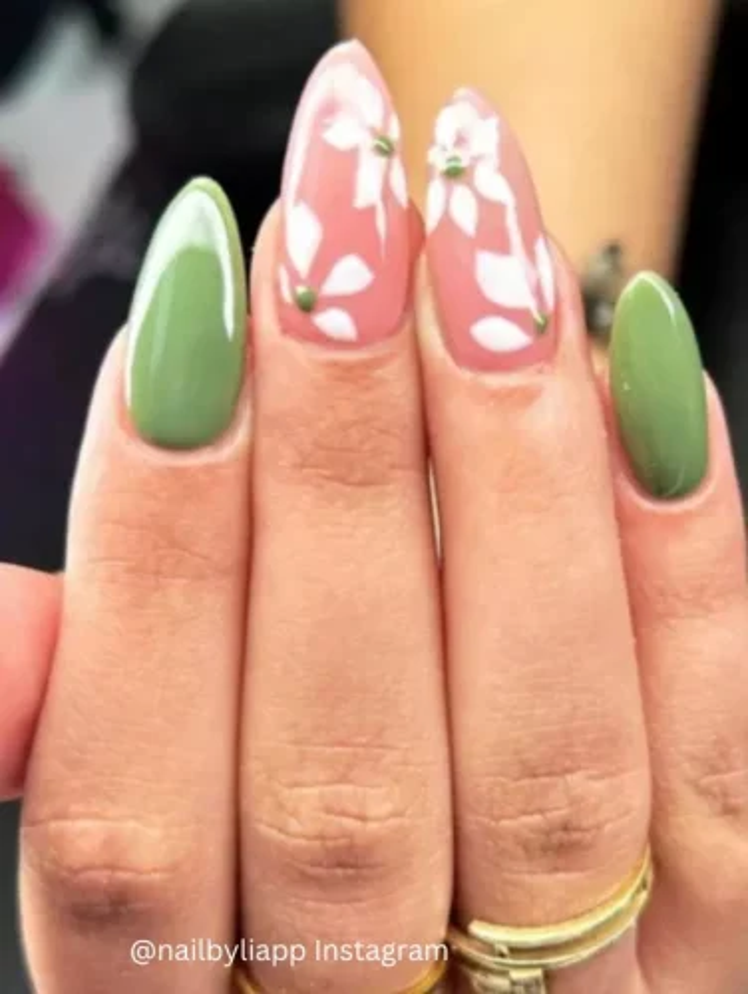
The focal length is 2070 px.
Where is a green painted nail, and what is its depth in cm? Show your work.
Location: (189, 323)
Edge pixels: (176, 448), (203, 179)
Span in the image = sqrt((203 - 176)**2 + (448 - 179)**2) = 270 px
True span ~ 2.5 cm
Distance from the camera = focal length * true span / span in the image = 2070 * 2.5 / 270 = 19.2 cm
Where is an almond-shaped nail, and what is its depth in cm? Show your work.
Location: (343, 209)
Edge pixels: (343, 344), (347, 42)
Span in the image = sqrt((347 - 343)**2 + (344 - 42)**2) = 302 px
True span ~ 2.8 cm
Distance from the camera = focal length * true span / span in the image = 2070 * 2.8 / 302 = 19.2 cm
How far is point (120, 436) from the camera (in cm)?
19.6
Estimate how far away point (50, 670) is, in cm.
20.2
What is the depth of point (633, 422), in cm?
20.1
